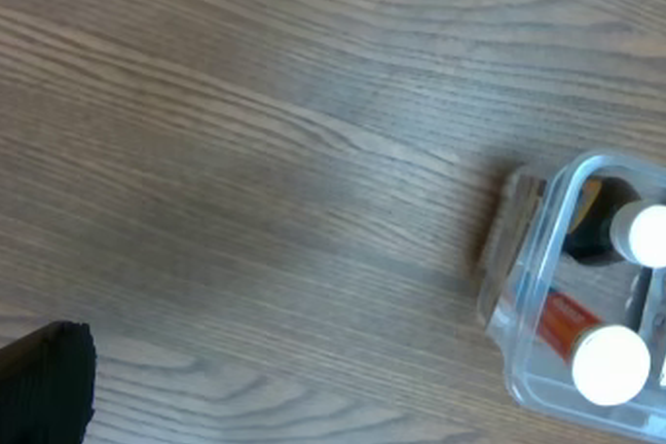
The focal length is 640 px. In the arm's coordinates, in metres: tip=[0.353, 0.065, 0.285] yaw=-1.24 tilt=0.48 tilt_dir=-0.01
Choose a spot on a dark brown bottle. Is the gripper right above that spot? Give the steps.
Dark brown bottle: at (610, 191)
Where the gripper would land: (307, 187)
Gap right in the picture: about 0.157 m
Gap up in the picture: about 0.004 m
Picture right, in the arm's axes = (cos(yaw), sin(yaw)) = (cos(-1.24), sin(-1.24)) = (0.325, -0.946)
Picture up, in the arm's axes = (-sin(yaw), cos(yaw)) = (0.946, 0.325)
Move = gap right * picture right + gap up * picture up = 0.157 * (0.325, -0.946) + 0.004 * (0.946, 0.325) = (0.055, -0.147) m
Target = tip + move = (0.353, 0.065) + (0.055, -0.147) = (0.408, -0.082) m
Length of the move = sqrt(0.055^2 + (-0.147)^2) = 0.157 m
Lined up (within 0.02 m)? 0.157 >= 0.02, so no
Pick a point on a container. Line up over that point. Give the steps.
Container: at (631, 295)
Where the gripper would land: (307, 187)
Gap right in the picture: about 0.213 m
Gap up in the picture: about -0.072 m
Picture right, in the arm's axes = (cos(yaw), sin(yaw)) = (cos(-1.24), sin(-1.24)) = (0.325, -0.946)
Picture up, in the arm's axes = (-sin(yaw), cos(yaw)) = (0.946, 0.325)
Move = gap right * picture right + gap up * picture up = 0.213 * (0.325, -0.946) + (-0.072) * (0.946, 0.325) = (0.001, -0.225) m
Target = tip + move = (0.353, 0.065) + (0.001, -0.225) = (0.354, -0.160) m
Length of the move = sqrt(0.001^2 + (-0.225)^2) = 0.225 m
Lined up before the move (within 0.02 m)? 0.225 >= 0.02, so no
